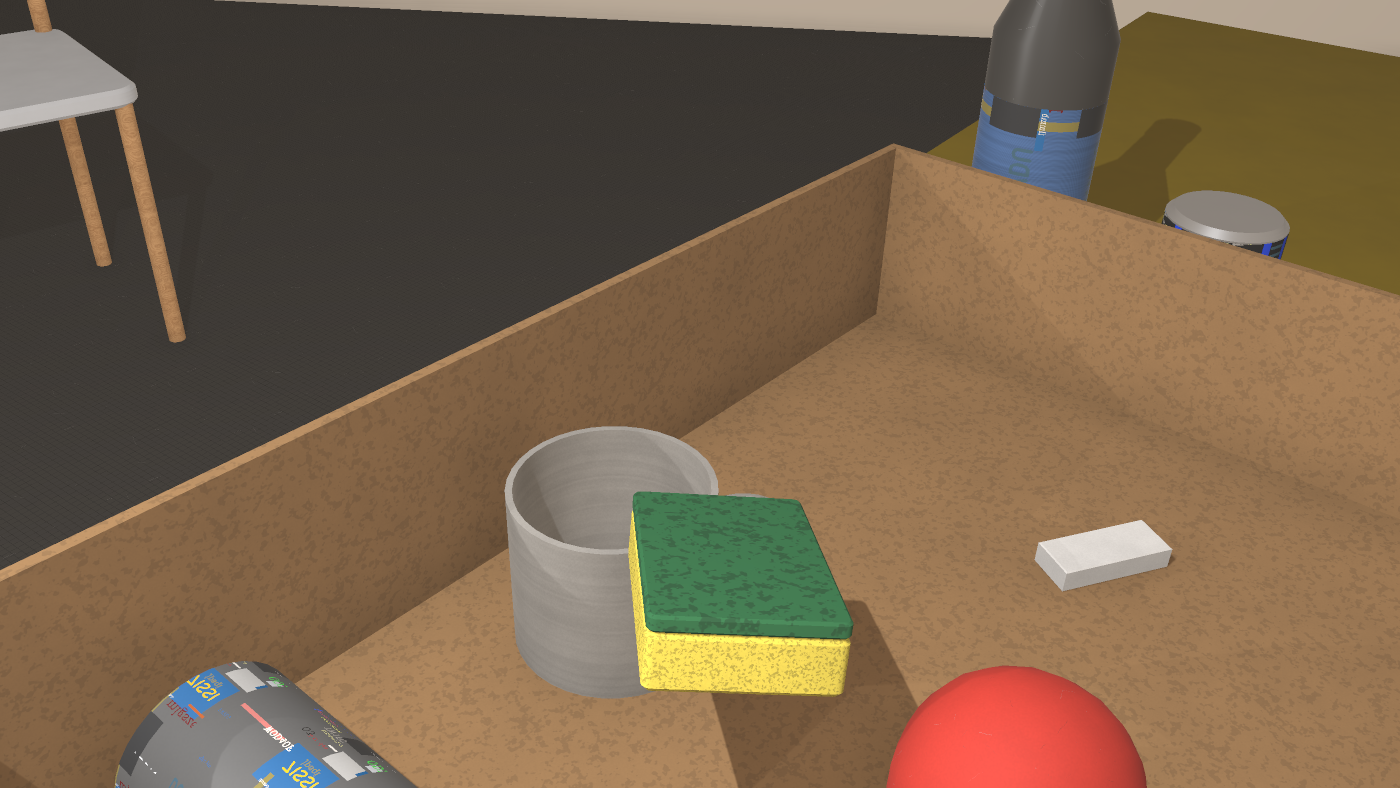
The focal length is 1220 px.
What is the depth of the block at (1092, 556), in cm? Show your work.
Actual size ≈ 6.4 cm
Edge pixels: (1042, 568), (1163, 541)
Size in the image = √((1163 - 1042)² + (568 - 541)²) = 124 px
Distance from the camera = focal length × actual size / size in the image = 1220 × 6.4 / 124 = 63.0 cm
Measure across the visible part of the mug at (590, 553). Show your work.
Actual size ≈ 11.8 cm
Edge pixels: (549, 682), (631, 427)
Size in the image = √((631 - 549)² + (682 - 427)²) = 268 px
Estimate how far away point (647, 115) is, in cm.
321.8
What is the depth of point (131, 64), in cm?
345.7
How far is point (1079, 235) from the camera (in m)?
0.697
